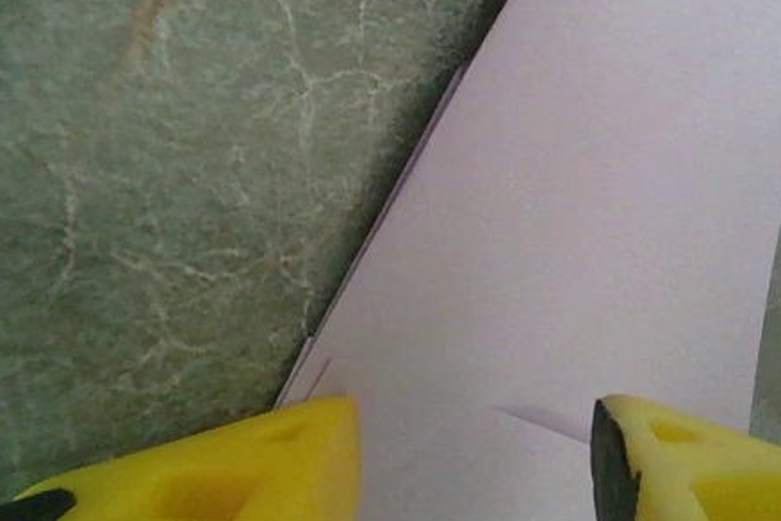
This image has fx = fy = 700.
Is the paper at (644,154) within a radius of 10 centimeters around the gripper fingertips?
yes
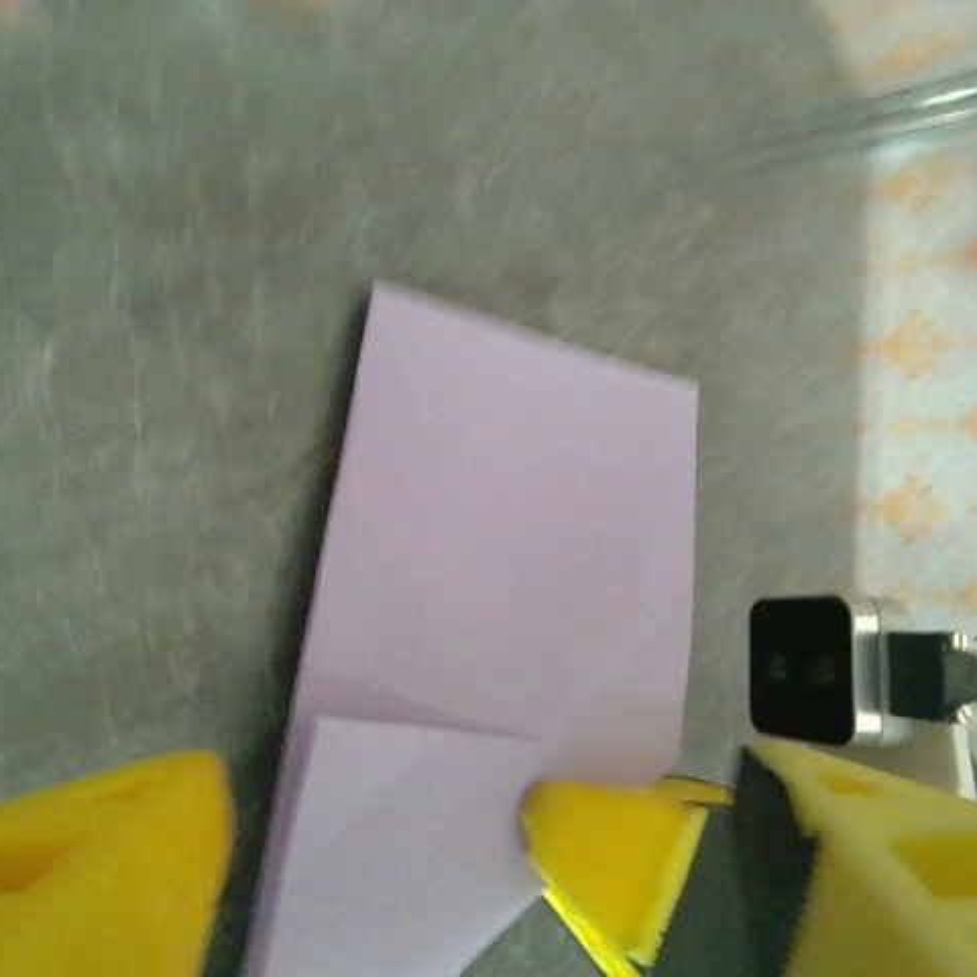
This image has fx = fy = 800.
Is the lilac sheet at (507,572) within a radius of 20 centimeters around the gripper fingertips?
yes
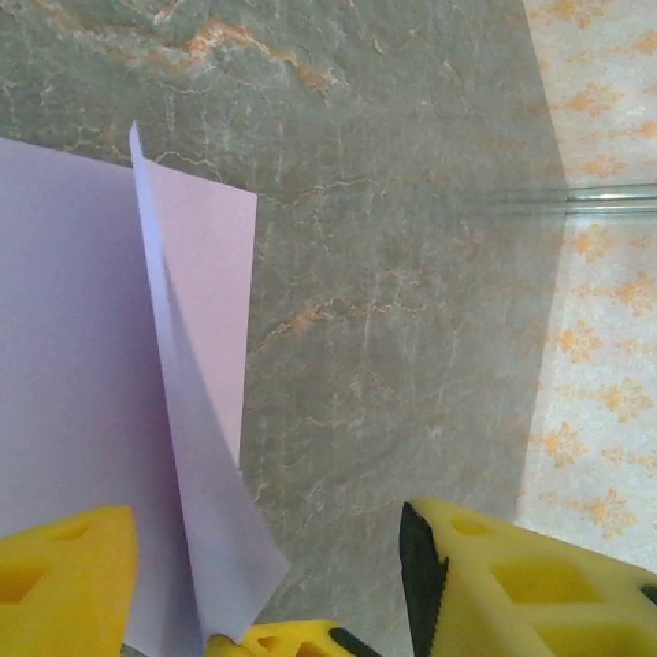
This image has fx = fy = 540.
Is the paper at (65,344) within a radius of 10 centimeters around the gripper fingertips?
yes
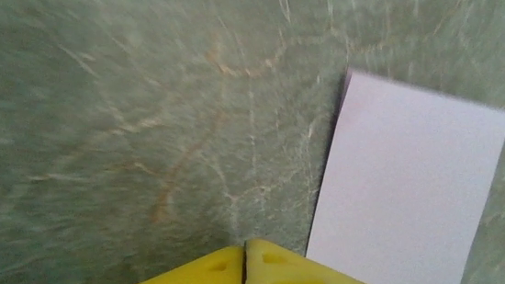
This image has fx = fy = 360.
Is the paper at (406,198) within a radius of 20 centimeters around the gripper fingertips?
yes
